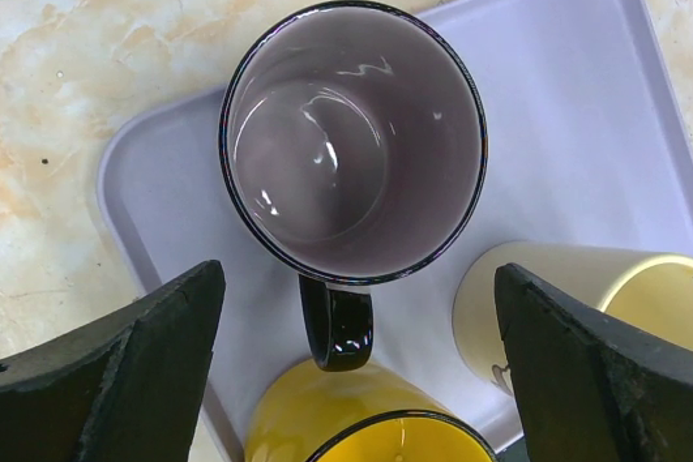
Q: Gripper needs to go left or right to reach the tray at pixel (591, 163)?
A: right
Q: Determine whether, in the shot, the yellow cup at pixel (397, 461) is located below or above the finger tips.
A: below
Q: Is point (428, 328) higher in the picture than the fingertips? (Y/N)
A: N
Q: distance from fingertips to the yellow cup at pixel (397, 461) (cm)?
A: 14.0
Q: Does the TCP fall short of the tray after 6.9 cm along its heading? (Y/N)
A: Y
